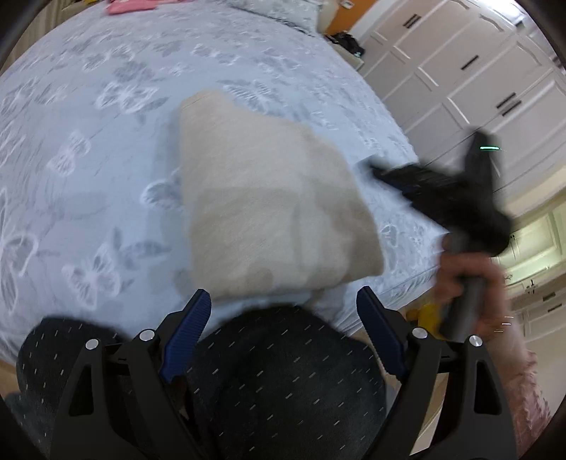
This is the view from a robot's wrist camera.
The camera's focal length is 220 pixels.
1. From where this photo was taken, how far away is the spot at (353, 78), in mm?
892 mm
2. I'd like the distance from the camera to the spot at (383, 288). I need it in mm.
361 mm
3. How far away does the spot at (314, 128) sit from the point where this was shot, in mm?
450 mm
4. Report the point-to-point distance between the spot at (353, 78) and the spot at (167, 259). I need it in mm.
1172 mm
